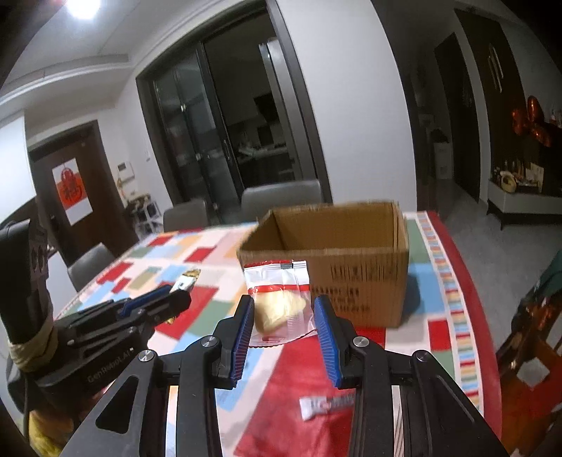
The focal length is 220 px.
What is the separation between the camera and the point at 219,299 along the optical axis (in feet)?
1.533

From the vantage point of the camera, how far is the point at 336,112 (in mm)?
1137

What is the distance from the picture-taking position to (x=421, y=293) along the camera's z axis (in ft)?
1.066

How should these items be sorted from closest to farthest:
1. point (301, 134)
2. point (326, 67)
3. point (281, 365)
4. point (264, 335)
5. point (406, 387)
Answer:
1. point (406, 387)
2. point (264, 335)
3. point (281, 365)
4. point (326, 67)
5. point (301, 134)

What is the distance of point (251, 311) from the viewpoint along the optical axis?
11.2cm

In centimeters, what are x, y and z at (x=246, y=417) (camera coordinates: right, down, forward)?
(-5.1, 23.6, 22.0)

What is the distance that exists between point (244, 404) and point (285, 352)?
0.351 feet

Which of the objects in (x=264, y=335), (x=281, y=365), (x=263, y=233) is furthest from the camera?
(x=263, y=233)

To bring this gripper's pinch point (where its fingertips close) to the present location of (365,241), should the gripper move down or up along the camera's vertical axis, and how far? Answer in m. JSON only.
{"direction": "up", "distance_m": 0.038}

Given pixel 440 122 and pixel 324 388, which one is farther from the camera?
pixel 440 122

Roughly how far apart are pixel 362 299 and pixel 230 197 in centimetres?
178.4

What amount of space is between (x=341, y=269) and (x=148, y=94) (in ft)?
7.948

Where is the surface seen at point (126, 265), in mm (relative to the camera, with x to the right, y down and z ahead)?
(-743, 112, 824)

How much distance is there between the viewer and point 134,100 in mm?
1463

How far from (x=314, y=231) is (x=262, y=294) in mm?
291

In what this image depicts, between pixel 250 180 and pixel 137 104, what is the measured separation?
2394 mm

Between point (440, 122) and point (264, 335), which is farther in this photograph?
point (440, 122)

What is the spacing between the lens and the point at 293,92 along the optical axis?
1233 mm

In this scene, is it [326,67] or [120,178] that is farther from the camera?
[120,178]

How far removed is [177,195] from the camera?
79.33 inches

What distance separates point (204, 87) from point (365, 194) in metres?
1.541

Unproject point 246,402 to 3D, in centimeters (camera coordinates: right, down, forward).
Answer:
(-5.3, 22.5, 24.1)

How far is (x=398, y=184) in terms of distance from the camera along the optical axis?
1.238 metres

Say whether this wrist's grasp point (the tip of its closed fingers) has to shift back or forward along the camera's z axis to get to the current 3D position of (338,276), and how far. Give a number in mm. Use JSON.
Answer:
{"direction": "forward", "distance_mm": 133}

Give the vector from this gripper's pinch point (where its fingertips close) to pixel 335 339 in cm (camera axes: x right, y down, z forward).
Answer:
(2.0, 0.4, -4.7)

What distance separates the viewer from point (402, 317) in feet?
0.978

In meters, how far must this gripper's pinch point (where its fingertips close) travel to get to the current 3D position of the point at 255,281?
0.024
